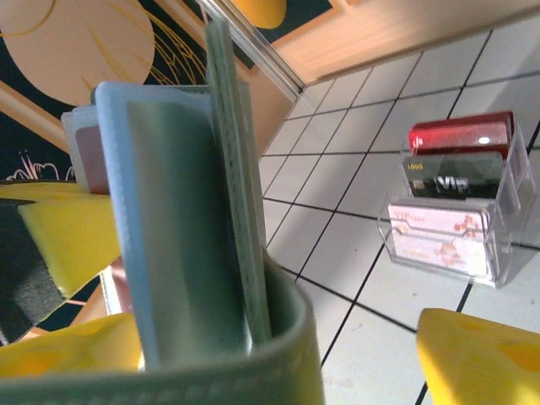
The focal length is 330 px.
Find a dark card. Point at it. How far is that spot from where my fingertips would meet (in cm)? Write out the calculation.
Where the fingertips would meet: pixel (277, 329), depth ≈ 9.3 cm
Dark card: pixel (437, 176), depth ≈ 30.0 cm
Forward = object depth − fingertip depth = 30.0 − 9.3 = 20.7 cm
Right of the fingertips ≈ 15.0 cm
Down from the fingertips ≈ -6.1 cm
Straight-line distance = √(forward² + right² + down²) = √(20.7² + 15.0² + (-6.1)²) = 26.3 cm
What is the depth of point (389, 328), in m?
0.309
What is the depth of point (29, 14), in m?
0.575
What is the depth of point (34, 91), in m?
0.589
